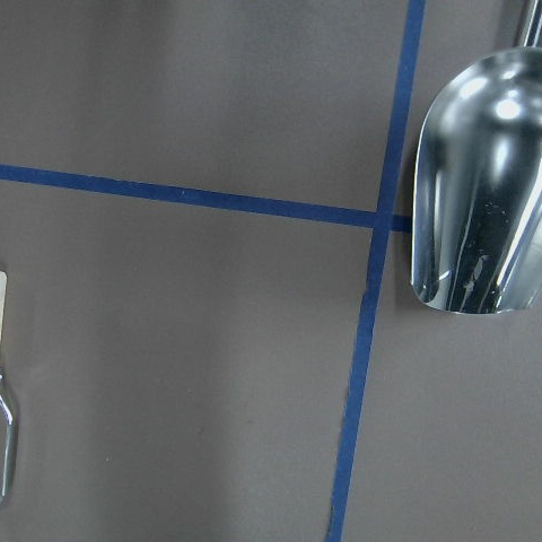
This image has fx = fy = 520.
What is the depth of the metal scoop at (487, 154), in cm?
28.5
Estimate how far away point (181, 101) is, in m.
0.333
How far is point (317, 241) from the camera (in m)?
0.327
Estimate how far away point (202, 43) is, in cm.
33.0
